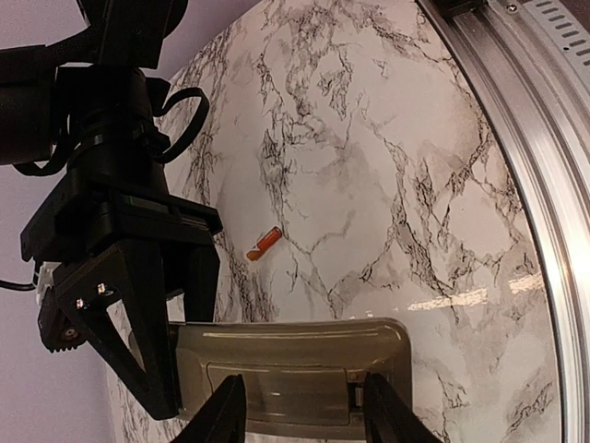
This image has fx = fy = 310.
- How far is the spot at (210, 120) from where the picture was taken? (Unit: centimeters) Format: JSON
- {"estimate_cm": 42.4}
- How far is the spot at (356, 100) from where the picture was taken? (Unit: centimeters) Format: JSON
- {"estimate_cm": 27.9}
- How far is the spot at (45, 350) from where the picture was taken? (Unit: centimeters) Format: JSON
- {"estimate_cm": 44.3}
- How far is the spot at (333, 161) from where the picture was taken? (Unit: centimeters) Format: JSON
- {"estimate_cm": 28.0}
